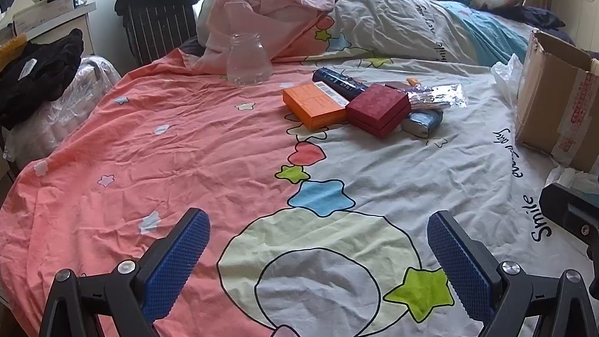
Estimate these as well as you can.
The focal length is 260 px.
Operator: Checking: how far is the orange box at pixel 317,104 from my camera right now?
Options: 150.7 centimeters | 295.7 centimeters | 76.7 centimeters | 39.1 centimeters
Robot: 39.1 centimeters
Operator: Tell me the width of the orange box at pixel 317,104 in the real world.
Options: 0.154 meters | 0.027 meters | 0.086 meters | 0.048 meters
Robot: 0.086 meters
